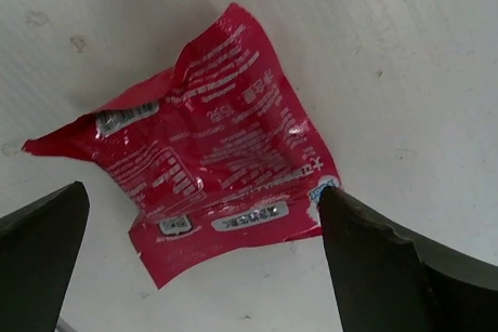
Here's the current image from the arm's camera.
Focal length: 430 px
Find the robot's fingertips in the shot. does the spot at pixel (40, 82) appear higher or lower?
The spot at pixel (40, 82) is higher in the shot.
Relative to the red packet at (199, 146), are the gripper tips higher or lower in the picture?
In the picture, the gripper tips appear lower than the red packet at (199, 146).
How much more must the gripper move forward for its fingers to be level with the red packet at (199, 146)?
Estimated 1.3 cm.
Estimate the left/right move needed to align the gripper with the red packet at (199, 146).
I'd say 0.1 cm left.
